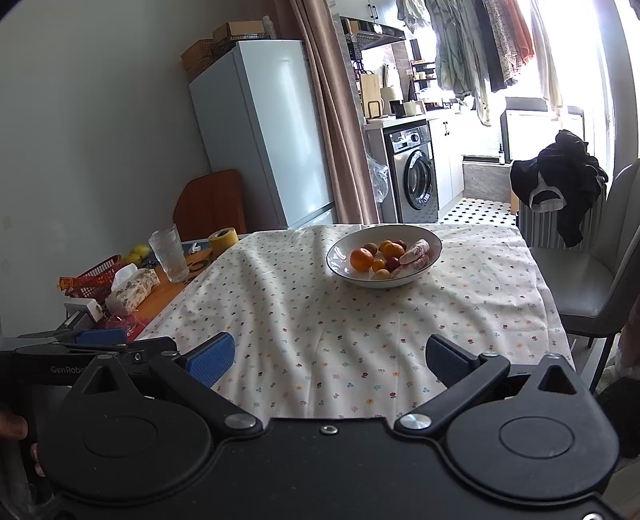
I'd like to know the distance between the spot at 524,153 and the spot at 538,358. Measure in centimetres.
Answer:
about 264.1 centimeters
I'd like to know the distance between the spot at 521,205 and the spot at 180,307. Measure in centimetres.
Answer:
about 131.8 centimeters
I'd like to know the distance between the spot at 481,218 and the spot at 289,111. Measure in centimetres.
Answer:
about 182.8 centimeters
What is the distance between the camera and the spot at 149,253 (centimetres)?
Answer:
about 91.8 centimeters
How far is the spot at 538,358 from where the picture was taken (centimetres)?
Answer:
about 27.0 centimeters
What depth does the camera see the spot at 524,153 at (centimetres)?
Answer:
about 212.6 centimeters
